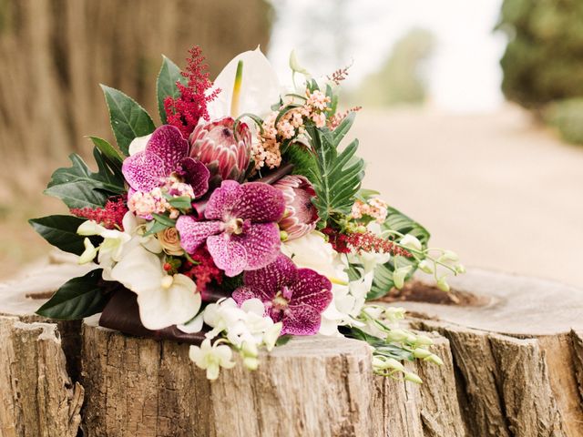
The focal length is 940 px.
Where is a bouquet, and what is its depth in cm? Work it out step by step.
Pixel: (238, 222)
Edge pixels: (56, 171), (456, 273)
Span in the image = sqrt((456 - 56)^2 + (273 - 171)^2) = 413 px
Actual span: about 38.4 cm
Depth = focal length * actual span / span in the image = 940 * 38.4 / 413 = 87.4 cm
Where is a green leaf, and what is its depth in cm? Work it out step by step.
Pixel: (335, 171)
Edge pixels: (332, 132), (337, 213)
Span in the image = sqrt((337 - 332)^2 + (213 - 132)^2) = 81 px
Actual span: about 7.7 cm
Depth = focal length * actual span / span in the image = 940 * 7.7 / 81 = 89.4 cm
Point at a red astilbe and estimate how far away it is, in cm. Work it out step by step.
Pixel: (190, 96)
Edge pixels: (182, 135), (201, 50)
Span in the image = sqrt((201 - 182)^2 + (135 - 50)^2) = 87 px
Actual span: about 8.1 cm
Depth = focal length * actual span / span in the image = 940 * 8.1 / 87 = 87.5 cm
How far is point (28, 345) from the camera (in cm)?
89.9
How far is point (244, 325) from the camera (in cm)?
81.5
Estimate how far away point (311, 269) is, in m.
0.880
